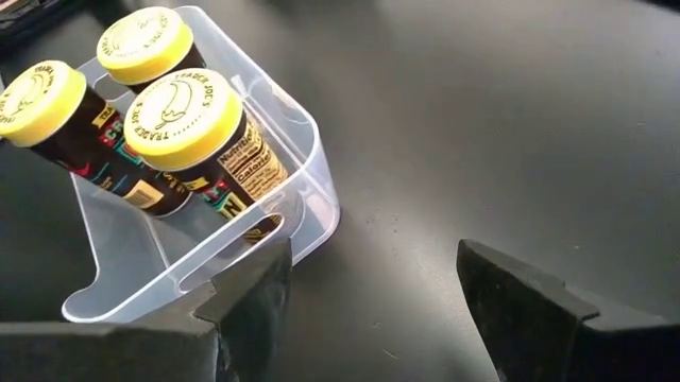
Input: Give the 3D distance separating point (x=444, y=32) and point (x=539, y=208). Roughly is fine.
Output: 18 cm.
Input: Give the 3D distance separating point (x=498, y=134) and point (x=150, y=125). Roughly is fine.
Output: 21 cm.
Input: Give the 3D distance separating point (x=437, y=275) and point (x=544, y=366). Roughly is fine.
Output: 13 cm.
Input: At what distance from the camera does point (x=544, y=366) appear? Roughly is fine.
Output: 7 cm.
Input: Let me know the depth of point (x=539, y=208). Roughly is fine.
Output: 21 cm.
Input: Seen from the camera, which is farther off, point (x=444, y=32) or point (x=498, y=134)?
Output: Point (x=444, y=32).
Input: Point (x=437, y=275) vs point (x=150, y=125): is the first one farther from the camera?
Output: Yes.
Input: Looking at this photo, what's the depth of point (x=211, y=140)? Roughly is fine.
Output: 14 cm.
